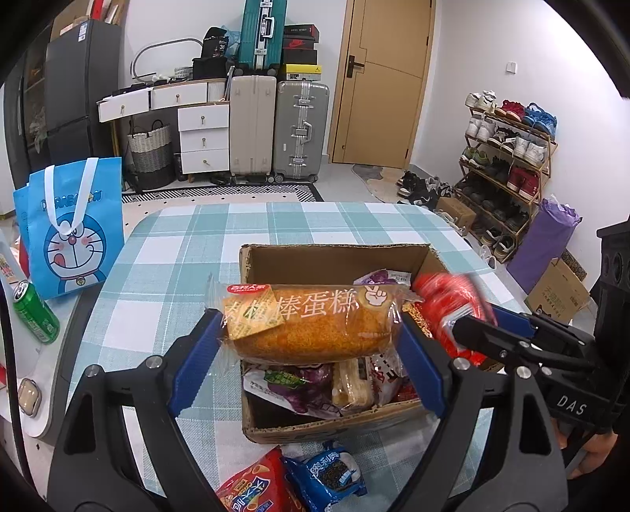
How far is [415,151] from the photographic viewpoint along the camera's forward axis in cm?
230.8

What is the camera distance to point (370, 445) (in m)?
0.162

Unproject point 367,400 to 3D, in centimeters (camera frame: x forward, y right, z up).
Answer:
(11.9, 3.5, -9.1)

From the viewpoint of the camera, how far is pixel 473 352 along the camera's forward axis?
0.398 ft

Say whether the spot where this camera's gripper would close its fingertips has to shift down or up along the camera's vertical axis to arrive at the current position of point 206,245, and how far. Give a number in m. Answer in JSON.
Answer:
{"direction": "up", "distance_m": 0.037}

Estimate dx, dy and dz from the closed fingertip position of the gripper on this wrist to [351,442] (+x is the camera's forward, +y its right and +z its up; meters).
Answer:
(0.035, 0.040, -0.145)

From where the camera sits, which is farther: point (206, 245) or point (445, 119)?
point (445, 119)

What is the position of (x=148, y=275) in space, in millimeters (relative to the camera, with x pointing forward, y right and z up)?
(299, -234, -44)

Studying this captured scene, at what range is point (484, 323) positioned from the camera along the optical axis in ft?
0.371

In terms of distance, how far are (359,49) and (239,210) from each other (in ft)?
6.793

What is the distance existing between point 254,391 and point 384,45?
2497 mm

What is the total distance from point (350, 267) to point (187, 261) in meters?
0.245

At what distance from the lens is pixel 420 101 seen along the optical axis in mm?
1966

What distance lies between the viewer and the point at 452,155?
1.803 m

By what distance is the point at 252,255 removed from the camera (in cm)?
21.0

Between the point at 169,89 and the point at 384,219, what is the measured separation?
1.537 metres

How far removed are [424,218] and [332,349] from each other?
0.519 metres

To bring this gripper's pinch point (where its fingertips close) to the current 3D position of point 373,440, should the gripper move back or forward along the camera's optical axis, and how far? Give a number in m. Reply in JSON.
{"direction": "forward", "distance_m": 0.036}

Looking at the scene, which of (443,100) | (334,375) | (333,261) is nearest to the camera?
(334,375)

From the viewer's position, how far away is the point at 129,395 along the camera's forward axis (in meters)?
0.051

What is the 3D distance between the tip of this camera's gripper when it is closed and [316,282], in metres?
0.111

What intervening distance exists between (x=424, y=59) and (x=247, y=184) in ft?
6.980

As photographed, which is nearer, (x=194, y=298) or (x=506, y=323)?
(x=506, y=323)

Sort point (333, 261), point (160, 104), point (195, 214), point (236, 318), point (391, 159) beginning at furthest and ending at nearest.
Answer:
point (391, 159)
point (160, 104)
point (195, 214)
point (333, 261)
point (236, 318)

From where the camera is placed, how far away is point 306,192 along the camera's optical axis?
164.1 cm

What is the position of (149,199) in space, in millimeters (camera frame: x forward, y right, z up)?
(1397, -1098, 324)

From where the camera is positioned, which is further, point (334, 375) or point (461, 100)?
point (461, 100)
